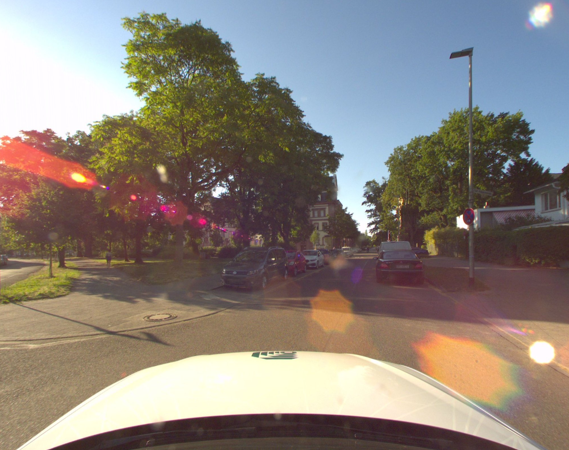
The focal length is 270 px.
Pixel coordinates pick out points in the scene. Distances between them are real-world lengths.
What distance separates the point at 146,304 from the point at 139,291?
253 cm

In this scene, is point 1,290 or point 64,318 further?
point 1,290

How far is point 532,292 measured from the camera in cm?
885

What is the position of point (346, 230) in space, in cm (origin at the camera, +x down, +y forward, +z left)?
(102, 4366, -946)

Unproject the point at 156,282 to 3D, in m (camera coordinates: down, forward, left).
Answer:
(2.56, 11.85, 5.79)

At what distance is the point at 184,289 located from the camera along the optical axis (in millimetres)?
10106

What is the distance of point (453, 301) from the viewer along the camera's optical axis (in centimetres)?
787

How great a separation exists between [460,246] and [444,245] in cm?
669

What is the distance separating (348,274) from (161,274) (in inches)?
427

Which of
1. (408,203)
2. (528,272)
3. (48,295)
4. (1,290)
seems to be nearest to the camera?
(48,295)

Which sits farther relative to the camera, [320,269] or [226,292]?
[320,269]

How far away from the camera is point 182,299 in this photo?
27.5 feet

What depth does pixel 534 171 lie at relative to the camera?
150ft

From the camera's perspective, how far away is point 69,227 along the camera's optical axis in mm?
16508

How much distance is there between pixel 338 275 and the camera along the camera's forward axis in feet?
52.0

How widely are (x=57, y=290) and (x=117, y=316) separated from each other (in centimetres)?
585

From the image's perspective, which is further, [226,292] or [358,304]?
[226,292]

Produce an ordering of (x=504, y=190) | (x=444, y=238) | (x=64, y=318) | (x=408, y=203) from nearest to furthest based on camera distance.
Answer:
1. (x=64, y=318)
2. (x=444, y=238)
3. (x=504, y=190)
4. (x=408, y=203)

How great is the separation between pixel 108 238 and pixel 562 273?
2072 inches

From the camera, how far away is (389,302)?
299 inches

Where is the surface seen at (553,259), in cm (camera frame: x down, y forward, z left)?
(201, 1634, -1521)

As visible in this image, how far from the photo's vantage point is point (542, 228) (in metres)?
16.6

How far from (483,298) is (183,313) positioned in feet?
27.7
